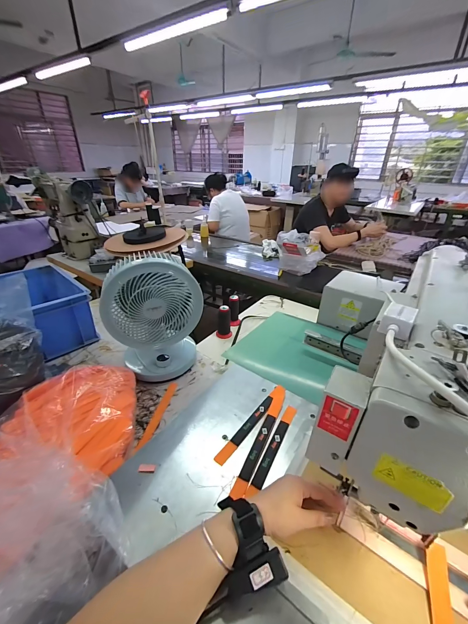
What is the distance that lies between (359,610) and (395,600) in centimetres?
4.6

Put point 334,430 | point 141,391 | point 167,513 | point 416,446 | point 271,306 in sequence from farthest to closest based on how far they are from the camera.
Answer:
point 271,306
point 141,391
point 167,513
point 334,430
point 416,446

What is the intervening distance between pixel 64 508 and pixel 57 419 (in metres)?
0.162

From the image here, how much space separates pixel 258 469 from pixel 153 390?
1.153ft

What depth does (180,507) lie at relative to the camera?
1.358ft

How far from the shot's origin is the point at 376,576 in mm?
344

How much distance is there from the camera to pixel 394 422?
0.255 metres

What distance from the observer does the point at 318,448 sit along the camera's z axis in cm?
33.2

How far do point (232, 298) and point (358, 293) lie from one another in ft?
1.475

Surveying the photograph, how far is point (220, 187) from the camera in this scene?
2441mm

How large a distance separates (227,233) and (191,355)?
1932mm

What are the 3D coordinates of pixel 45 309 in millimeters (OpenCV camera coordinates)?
(-515, -8, 722)

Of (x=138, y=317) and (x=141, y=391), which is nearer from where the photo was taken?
(x=138, y=317)

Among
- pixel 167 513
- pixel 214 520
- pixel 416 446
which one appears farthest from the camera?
pixel 167 513

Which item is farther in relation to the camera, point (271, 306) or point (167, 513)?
point (271, 306)

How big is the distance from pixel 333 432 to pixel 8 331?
659mm

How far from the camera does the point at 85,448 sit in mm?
477

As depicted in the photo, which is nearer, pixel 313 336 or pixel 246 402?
pixel 246 402

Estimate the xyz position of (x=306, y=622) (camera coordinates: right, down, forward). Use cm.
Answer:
(8.4, 36.0, 30.9)

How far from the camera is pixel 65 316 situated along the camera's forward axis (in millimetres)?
784

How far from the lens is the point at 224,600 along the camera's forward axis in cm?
31.1

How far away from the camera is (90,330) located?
837 mm

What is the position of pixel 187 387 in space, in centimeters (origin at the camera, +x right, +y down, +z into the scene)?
(-12.1, 19.9, 70.0)
